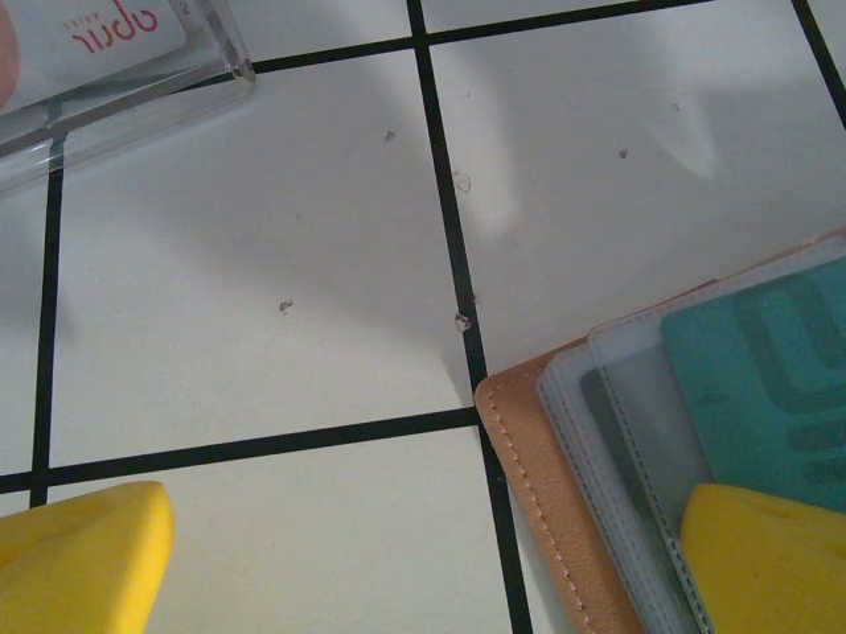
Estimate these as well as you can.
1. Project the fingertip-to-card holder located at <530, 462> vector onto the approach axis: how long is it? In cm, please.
about 1.2 centimeters
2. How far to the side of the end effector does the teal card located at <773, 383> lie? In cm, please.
6.7 centimeters right
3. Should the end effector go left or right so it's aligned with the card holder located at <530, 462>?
right
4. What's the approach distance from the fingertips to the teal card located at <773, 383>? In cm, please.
about 1.6 centimeters
